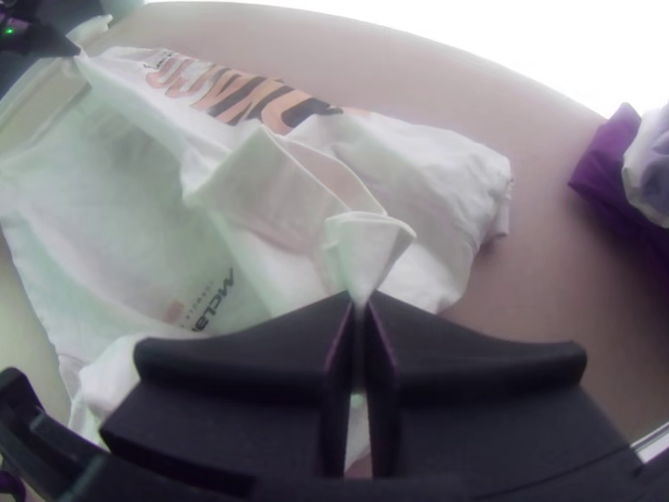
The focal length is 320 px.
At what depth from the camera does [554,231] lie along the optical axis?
0.694 ft

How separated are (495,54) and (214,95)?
35.3cm

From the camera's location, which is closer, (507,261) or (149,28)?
(507,261)

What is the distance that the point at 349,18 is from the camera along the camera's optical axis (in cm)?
36.6

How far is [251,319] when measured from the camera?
194 mm

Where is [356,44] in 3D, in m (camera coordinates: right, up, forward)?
(0.022, 0.250, 0.330)

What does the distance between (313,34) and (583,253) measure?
1.299 ft

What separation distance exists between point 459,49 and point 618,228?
289mm

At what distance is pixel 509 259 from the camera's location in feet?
0.67

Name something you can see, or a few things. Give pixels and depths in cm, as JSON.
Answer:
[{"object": "shirt", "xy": [111, 214], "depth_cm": 23.7}]

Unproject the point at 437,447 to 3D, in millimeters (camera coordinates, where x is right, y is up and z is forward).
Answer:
(12, -25, 33)

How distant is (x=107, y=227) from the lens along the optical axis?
232 millimetres

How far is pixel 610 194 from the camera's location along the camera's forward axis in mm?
184

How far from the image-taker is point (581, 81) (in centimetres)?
31.3

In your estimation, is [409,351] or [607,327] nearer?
[409,351]

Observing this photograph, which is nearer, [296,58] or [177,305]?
[177,305]

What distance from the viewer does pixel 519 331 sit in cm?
18.3

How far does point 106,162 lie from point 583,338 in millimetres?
460
